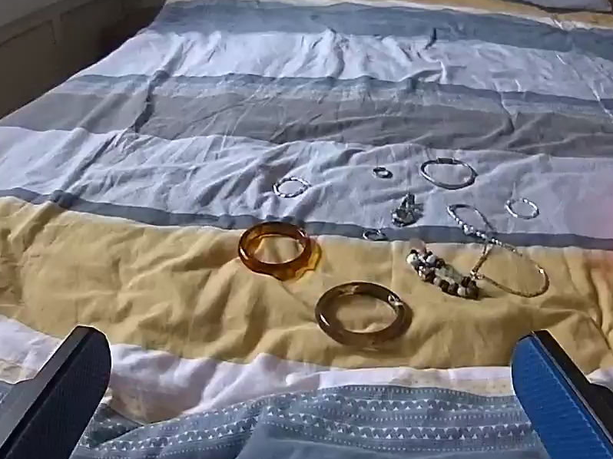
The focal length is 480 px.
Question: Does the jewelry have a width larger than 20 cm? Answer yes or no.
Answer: no

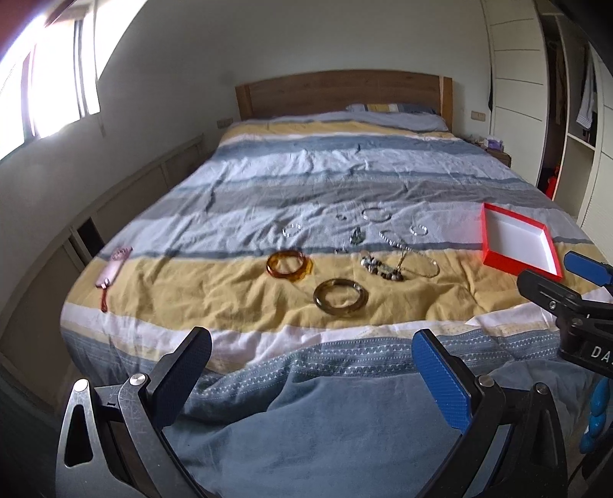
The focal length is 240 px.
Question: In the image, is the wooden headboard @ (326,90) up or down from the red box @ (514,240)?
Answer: up

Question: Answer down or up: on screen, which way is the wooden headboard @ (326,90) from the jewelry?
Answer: up

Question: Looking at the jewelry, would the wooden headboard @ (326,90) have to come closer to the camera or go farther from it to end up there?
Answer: closer

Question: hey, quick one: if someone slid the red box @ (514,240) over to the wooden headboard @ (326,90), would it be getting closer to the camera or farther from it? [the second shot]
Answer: farther

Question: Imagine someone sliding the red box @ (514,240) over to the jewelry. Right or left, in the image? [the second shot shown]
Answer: left

